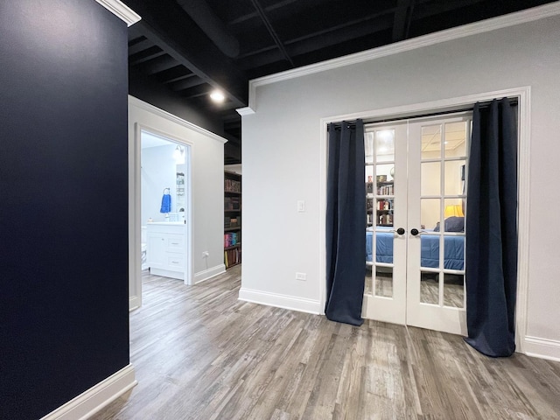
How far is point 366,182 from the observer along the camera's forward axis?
2.40 meters

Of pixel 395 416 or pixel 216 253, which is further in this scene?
pixel 216 253

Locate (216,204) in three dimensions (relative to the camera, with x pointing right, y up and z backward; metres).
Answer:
(-1.14, 0.10, -4.11)

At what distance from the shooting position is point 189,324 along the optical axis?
2361 millimetres

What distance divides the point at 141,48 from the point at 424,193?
313cm

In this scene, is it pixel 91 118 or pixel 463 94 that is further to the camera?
pixel 463 94

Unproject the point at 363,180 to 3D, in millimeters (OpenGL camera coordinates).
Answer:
(858, 301, -2352)

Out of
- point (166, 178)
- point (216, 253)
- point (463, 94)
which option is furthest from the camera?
point (166, 178)

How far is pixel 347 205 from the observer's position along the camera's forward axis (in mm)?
2412

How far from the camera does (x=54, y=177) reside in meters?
1.21

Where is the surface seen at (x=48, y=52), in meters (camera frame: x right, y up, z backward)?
(-1.20, 0.82, -1.18)

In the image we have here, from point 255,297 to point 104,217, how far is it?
6.49 ft

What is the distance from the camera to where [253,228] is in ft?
9.68

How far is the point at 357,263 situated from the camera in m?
2.37

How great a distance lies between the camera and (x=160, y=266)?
403cm

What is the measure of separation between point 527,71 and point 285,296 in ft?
9.99

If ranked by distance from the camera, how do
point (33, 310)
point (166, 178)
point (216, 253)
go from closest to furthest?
point (33, 310)
point (216, 253)
point (166, 178)

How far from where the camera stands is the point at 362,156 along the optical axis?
7.74 ft

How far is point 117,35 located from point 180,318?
2524mm

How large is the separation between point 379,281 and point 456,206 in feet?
3.34

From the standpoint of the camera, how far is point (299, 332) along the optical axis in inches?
86.5

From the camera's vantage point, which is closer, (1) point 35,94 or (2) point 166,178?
(1) point 35,94

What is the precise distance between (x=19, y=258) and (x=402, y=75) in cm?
312
